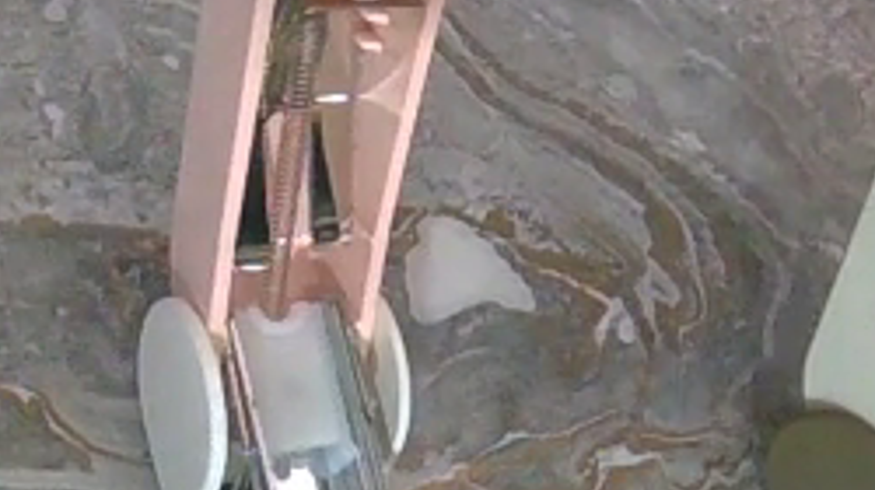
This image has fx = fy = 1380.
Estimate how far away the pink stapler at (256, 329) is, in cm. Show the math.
Physical span ≈ 3.1 cm
Edge pixels: (145, 328), (397, 331)
Span in the image = sqrt((397 - 145)^2 + (331 - 328)^2) = 252 px
Depth = focal length * physical span / span in the image = 1380 * 3.1 / 252 = 17.0 cm
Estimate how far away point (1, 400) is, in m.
0.176
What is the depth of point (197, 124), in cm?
15.7
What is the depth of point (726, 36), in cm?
25.7
